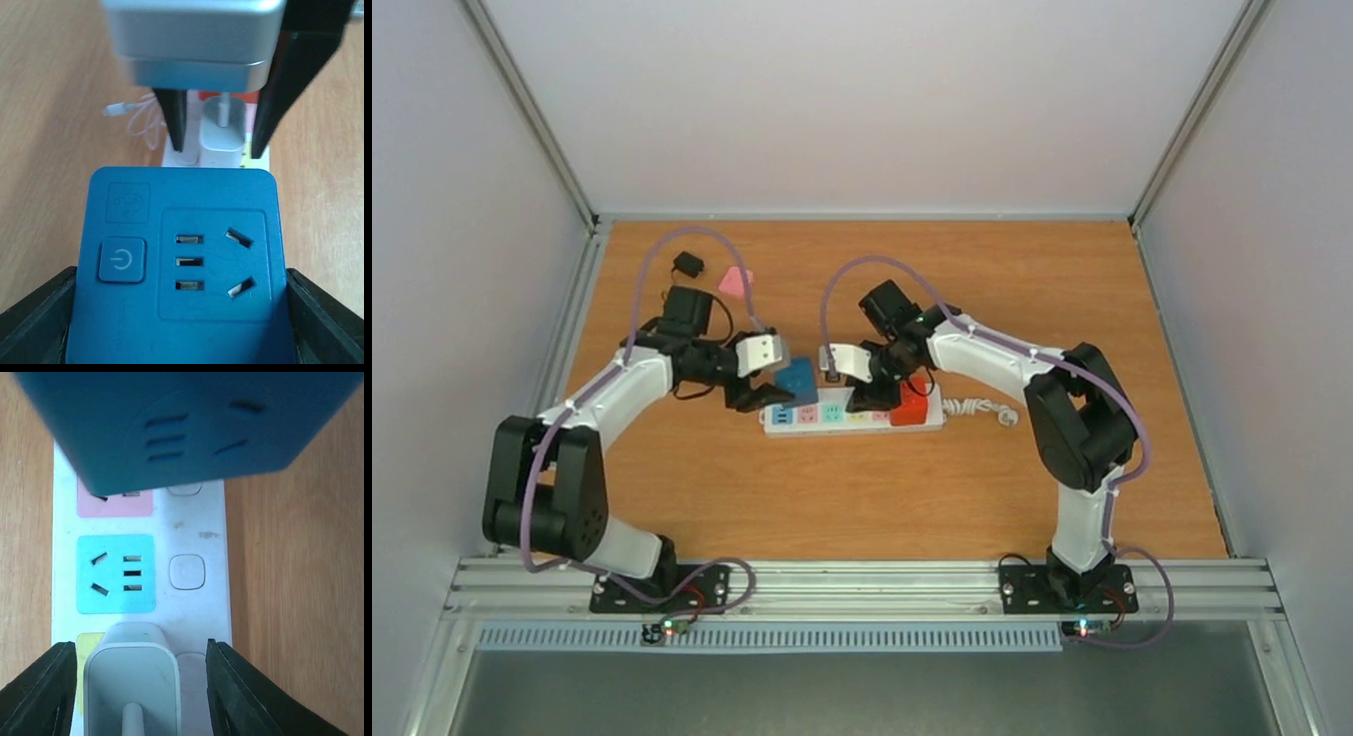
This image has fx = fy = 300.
> Tell me whether the jaws would still fall short of the socket seen at <197, 599> once pushed 50mm along their axis.
A: No B: Yes
A
> How much left-right adjustment before the fingers are lined up with the white plug seen at <130, 683>?
Left by 3mm
> Give me the side offset to the socket seen at <197, 599>, measured from the fingertips.
A: left by 24mm B: right by 24mm
B
